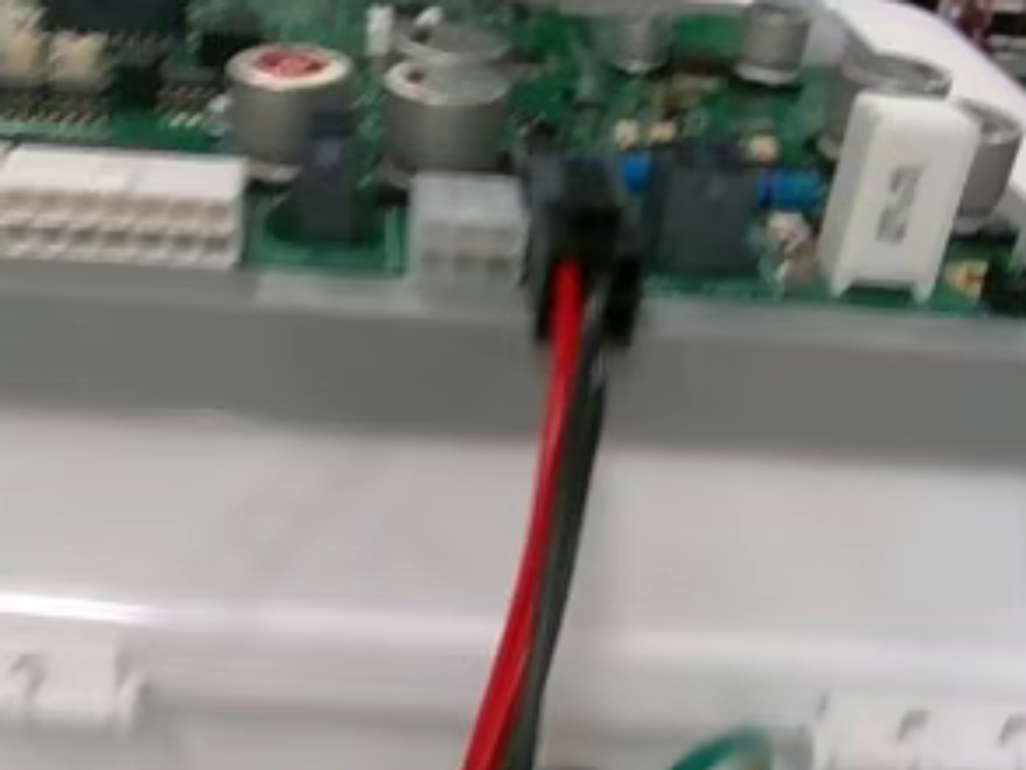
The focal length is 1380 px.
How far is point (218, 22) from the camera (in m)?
0.252
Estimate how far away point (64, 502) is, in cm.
19.0
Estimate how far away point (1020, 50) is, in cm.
253.5
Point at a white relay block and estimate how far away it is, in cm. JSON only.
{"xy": [898, 194], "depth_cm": 17.5}
